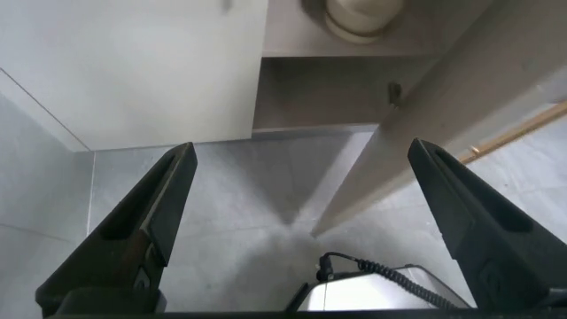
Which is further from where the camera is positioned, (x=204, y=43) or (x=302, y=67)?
(x=302, y=67)

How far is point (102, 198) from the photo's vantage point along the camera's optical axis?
28.78 inches

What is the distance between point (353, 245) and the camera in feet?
2.660

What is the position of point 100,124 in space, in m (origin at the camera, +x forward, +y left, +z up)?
(0.581, 0.371, 0.081)

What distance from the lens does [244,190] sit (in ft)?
2.685

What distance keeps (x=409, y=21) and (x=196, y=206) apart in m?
0.681

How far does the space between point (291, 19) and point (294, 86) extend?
27.5 cm

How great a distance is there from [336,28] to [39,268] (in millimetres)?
728

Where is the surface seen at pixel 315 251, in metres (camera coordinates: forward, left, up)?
(0.787, -0.095, -0.241)

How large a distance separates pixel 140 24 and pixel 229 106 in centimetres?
24.4

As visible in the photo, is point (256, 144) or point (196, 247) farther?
point (256, 144)

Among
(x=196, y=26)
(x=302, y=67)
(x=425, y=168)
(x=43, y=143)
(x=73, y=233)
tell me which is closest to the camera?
(x=425, y=168)

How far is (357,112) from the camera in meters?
0.817

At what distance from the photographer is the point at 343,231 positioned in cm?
82.1

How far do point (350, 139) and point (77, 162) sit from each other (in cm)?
77.2

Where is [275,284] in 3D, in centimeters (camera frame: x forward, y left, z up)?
(73.8, 1.4, -31.4)

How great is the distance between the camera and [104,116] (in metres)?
0.558

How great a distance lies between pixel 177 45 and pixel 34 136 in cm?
36.0

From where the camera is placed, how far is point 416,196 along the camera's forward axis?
90.8cm

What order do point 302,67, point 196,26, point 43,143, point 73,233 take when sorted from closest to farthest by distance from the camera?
point 196,26, point 43,143, point 73,233, point 302,67

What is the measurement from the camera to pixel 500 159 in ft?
3.379

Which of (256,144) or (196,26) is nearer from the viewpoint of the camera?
(196,26)

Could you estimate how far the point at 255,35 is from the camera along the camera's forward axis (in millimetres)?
436
